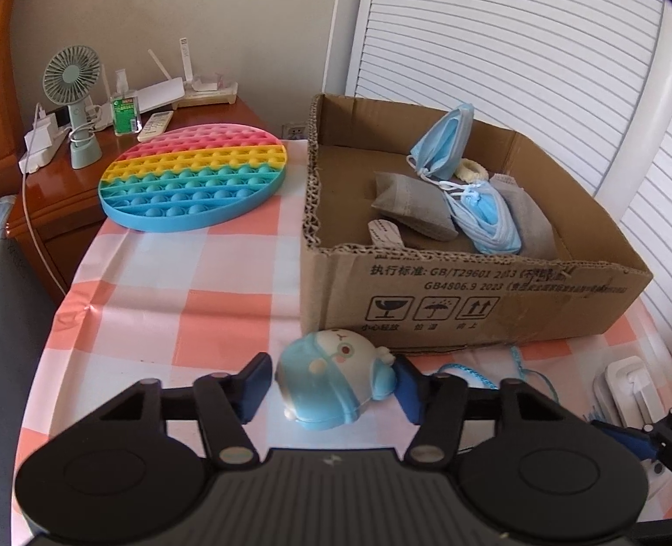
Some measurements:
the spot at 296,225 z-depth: 25.5 cm
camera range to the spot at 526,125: 43.8 cm
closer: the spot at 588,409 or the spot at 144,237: the spot at 588,409
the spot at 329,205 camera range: 25.1 cm
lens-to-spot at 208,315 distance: 18.6 cm
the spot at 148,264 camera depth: 20.6 cm
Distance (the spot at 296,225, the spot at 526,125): 45.3 cm
